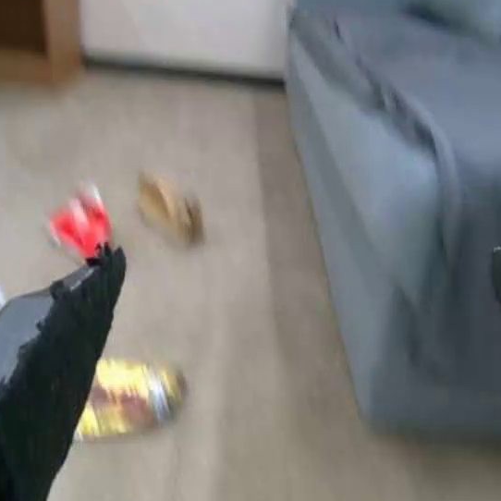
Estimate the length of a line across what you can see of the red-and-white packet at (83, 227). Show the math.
Actual size ≈ 9.4 cm
Endpoints: (64, 245), (104, 209)
Apparent size = √((104 − 64)² + (245 − 209)²) = 54 px
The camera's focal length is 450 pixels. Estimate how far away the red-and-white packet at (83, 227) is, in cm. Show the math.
Distance from the camera = focal length × actual size ÷ apparent size = 450 × 9.4 ÷ 54 = 78.3 cm
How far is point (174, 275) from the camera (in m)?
0.830
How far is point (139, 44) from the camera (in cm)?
180.7
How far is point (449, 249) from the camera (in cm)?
42.9
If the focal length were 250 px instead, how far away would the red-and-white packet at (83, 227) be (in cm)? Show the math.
Distance from the camera = focal length × actual size ÷ apparent size = 250 × 9.4 ÷ 54 = 43.5 cm
